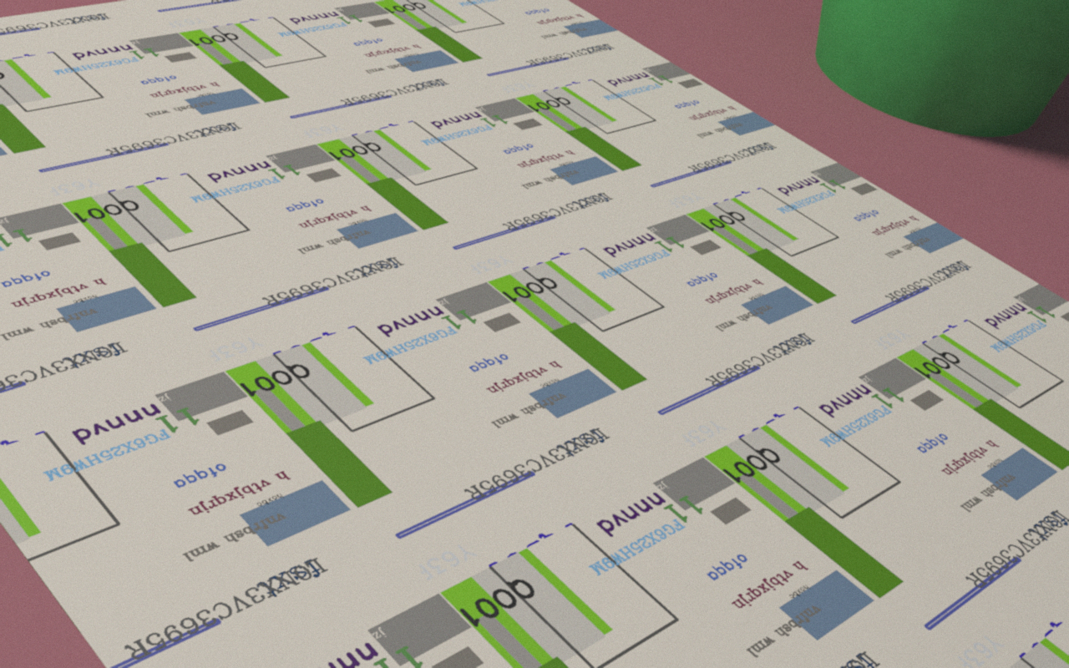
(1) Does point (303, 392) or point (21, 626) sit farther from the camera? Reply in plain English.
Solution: It's point (303, 392).
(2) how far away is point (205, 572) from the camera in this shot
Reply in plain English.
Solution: It's 18.2 centimetres away.
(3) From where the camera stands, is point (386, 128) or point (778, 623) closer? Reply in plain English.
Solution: Point (778, 623), by the look of it.
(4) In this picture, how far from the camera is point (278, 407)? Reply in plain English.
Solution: The camera is 21.2 centimetres from point (278, 407).
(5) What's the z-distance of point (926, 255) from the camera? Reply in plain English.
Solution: It's 29.1 centimetres away.
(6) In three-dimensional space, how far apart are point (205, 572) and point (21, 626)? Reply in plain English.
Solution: It comes to 2.4 centimetres.
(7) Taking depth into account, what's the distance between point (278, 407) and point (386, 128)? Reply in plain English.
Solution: 9.9 centimetres
